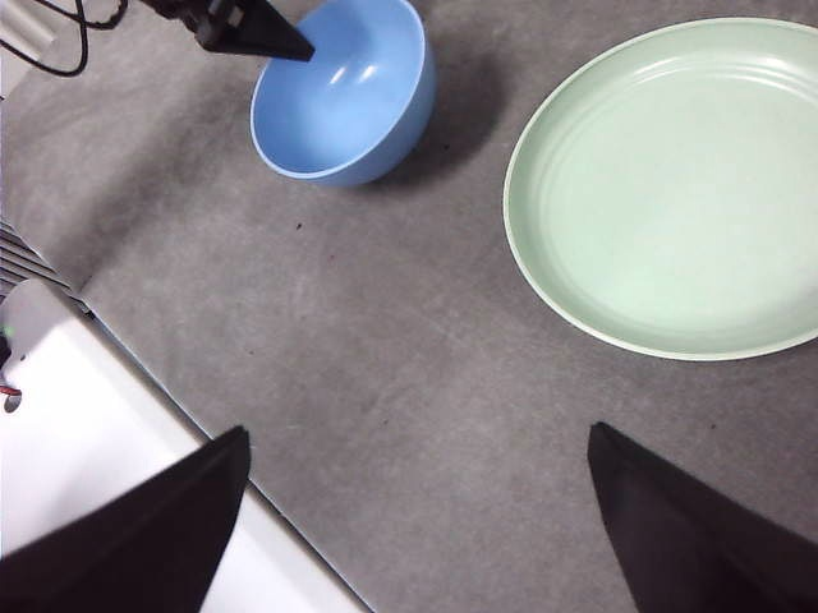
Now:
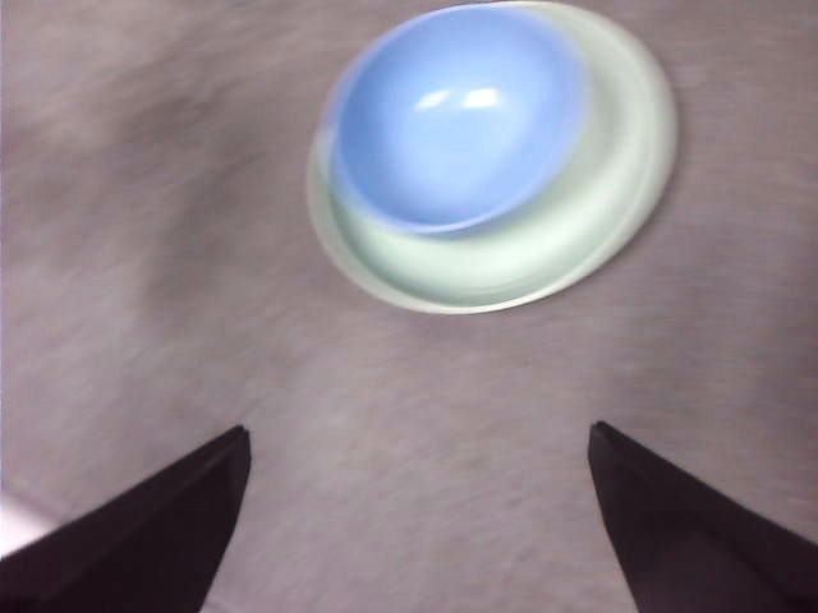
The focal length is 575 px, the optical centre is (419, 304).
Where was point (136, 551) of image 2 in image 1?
on the gripper
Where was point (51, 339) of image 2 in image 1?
[240, 281]
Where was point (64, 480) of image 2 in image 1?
[228, 411]
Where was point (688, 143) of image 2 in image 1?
out of view
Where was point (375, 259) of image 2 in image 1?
[551, 274]
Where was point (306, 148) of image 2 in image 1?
[503, 146]
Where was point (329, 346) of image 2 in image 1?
[487, 351]
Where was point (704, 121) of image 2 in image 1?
out of view
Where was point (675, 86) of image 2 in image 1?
out of view
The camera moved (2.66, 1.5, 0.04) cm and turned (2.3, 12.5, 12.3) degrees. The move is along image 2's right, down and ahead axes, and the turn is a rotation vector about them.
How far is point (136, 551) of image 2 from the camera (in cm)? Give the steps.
Same point in image 1: it moves with the camera, so can't triangulate
Depth ≈ 8.2 cm
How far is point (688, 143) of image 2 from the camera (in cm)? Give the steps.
Same point in image 1: out of view, so can't triangulate
Depth ≈ 33.1 cm
